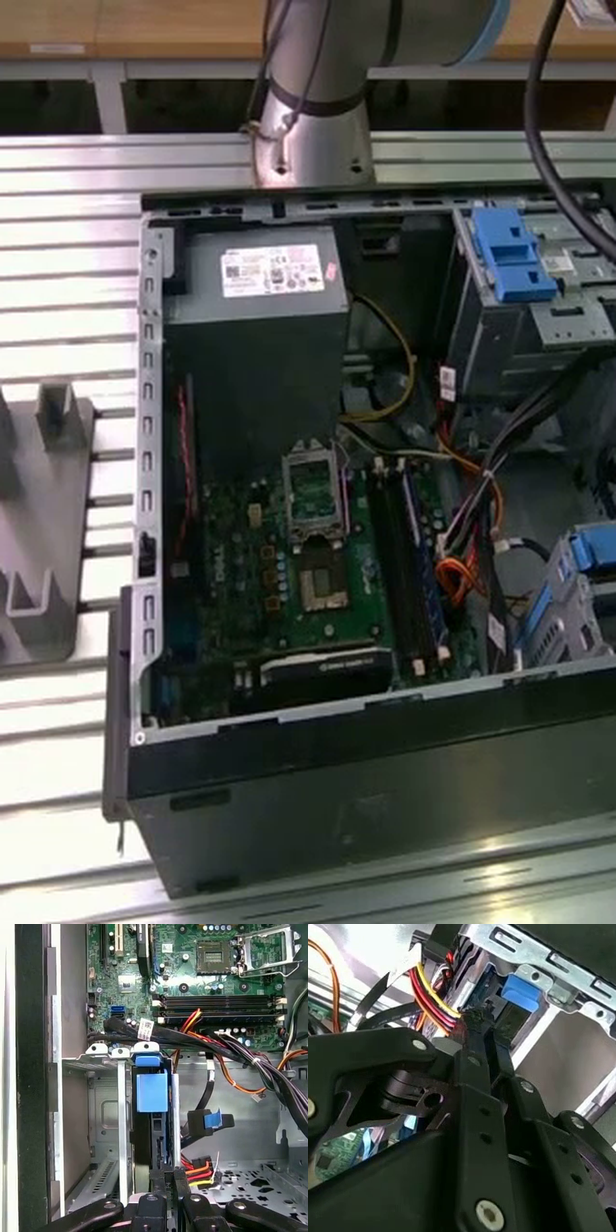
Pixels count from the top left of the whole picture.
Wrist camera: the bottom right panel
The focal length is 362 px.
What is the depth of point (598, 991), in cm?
14.6
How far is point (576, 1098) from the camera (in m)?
0.22
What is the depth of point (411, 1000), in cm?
32.7
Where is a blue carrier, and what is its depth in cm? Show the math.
Location: (516, 995)
Edge pixels: (503, 984), (539, 1002)
Apparent span = √((539 - 503)² + (1002 - 984)²) = 40 px
Actual span ≈ 1.7 cm
Depth = focal length × actual span / apparent span = 362 × 1.7 / 40 = 15.4 cm
